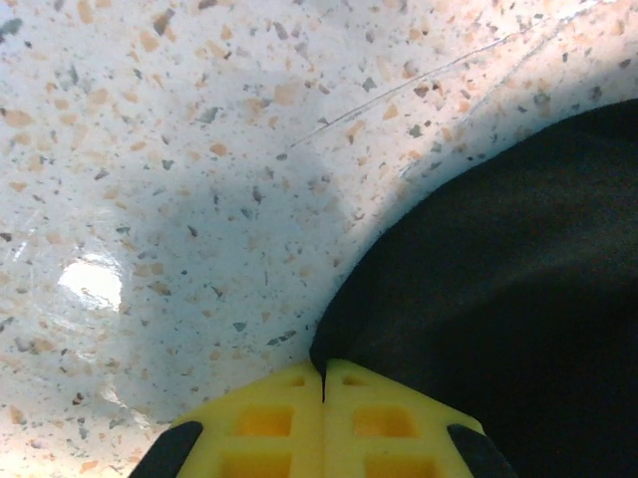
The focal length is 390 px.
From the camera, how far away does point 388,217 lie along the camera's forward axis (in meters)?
0.086

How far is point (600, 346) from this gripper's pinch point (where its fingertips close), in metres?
0.071

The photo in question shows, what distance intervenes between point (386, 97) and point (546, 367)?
0.079 m

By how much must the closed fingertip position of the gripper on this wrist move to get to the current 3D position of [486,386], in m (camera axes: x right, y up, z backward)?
(0.042, -0.004, -0.005)

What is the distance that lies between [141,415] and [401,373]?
6.1 cm

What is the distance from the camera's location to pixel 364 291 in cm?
8.7

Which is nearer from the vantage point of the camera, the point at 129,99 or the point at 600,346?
the point at 129,99

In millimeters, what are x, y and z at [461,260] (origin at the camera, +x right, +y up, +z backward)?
(32, -5, -88)

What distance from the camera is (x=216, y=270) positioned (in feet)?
0.268

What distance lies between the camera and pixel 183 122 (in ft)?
0.241

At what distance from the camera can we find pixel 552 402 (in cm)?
9.9

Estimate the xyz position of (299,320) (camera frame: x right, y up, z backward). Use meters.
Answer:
(-0.004, -0.019, -0.089)

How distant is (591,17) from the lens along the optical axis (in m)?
0.083

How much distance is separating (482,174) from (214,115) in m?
0.059

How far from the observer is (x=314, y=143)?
79 millimetres

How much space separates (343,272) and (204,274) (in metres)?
0.030

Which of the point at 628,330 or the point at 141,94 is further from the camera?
the point at 628,330

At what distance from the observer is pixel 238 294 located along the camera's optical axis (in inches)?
3.31

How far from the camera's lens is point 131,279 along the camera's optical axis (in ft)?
0.260

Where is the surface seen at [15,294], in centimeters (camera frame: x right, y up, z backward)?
(-6.0, -1.1, -7.6)

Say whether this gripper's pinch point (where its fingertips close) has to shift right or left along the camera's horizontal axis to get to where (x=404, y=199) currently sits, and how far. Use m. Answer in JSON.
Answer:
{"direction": "right", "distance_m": 0.018}

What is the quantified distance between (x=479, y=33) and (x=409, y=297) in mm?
58

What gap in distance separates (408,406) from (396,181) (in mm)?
45
